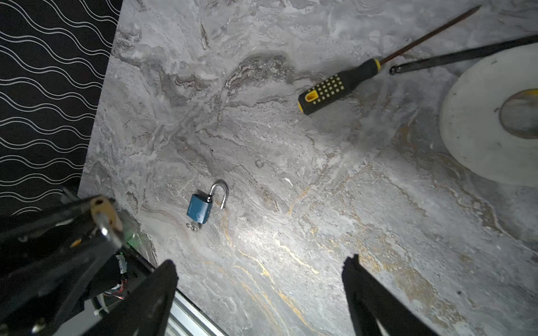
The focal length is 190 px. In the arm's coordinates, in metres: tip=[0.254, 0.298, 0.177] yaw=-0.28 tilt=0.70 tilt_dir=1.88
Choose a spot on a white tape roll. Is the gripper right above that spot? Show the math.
White tape roll: at (475, 141)
Where the gripper would land: (312, 216)
Gap right in the image: about 0.155 m
Gap up in the image: about 0.076 m
Image right, in the arm's axes = (cos(yaw), sin(yaw)) = (cos(-0.28), sin(-0.28)) = (0.961, -0.276)
Image up, in the arm's axes = (-sin(yaw), cos(yaw)) = (0.276, 0.961)
Move = gap right * image right + gap up * image up = 0.155 * (0.961, -0.276) + 0.076 * (0.276, 0.961) = (0.170, 0.030) m
Goal = tip + move = (0.254, 0.298) + (0.170, 0.030) = (0.424, 0.328) m
Distance to move = sqrt(0.170^2 + 0.030^2) = 0.173 m
Lined up (within 0.02 m)? 0.173 >= 0.02, so no
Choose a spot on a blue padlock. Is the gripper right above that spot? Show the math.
Blue padlock: at (200, 204)
Where the gripper would land: (312, 216)
Gap right in the image: about -0.174 m
Gap up in the image: about 0.009 m
Image right, in the arm's axes = (cos(yaw), sin(yaw)) = (cos(-0.28), sin(-0.28)) = (0.961, -0.276)
Image up, in the arm's axes = (-sin(yaw), cos(yaw)) = (0.276, 0.961)
Move = gap right * image right + gap up * image up = -0.174 * (0.961, -0.276) + 0.009 * (0.276, 0.961) = (-0.165, 0.057) m
Goal = tip + move = (0.254, 0.298) + (-0.165, 0.057) = (0.089, 0.355) m
Distance to move = sqrt((-0.165)^2 + 0.057^2) = 0.175 m
Lined up (within 0.02 m)? 0.175 >= 0.02, so no
